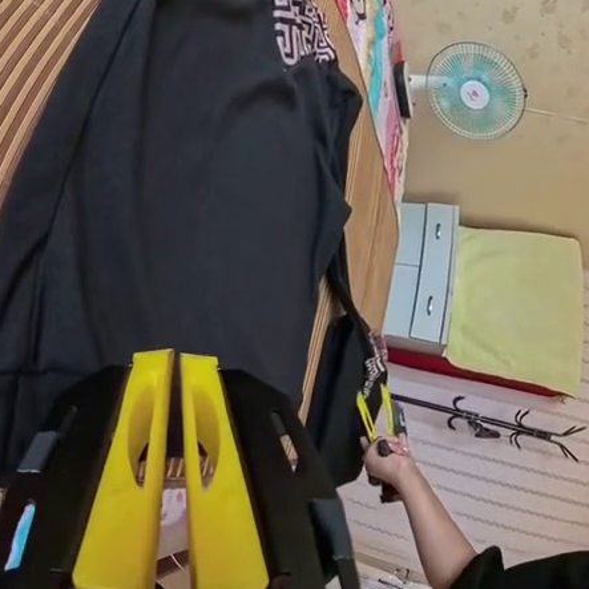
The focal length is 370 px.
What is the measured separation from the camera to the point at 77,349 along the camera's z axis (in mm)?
182

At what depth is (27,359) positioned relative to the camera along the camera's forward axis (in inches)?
5.98

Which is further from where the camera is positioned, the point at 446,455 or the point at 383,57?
the point at 446,455

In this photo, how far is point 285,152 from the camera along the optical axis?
0.49m

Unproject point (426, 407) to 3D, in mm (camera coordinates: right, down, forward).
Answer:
(988, 768, 2636)

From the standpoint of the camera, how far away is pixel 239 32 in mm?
375

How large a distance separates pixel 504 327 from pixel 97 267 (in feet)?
9.20

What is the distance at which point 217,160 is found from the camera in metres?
0.35

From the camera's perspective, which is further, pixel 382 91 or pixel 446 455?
pixel 446 455

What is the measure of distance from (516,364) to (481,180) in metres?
1.22

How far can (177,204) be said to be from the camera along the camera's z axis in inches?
11.77

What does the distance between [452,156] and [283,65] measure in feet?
7.18

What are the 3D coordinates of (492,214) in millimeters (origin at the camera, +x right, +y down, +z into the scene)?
(1510, -628, 2724)

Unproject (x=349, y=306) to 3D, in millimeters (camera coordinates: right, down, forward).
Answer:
(115, 23, 798)

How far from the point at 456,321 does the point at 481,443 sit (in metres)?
0.91

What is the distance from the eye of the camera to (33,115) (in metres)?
0.17

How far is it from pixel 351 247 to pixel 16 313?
0.82 metres

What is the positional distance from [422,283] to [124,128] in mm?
2531

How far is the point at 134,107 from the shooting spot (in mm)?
228

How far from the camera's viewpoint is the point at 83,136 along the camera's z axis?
0.19 metres

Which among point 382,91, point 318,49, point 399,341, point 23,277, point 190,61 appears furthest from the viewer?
point 399,341

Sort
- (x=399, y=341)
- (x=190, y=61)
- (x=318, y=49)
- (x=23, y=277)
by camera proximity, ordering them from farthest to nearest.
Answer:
1. (x=399, y=341)
2. (x=318, y=49)
3. (x=190, y=61)
4. (x=23, y=277)
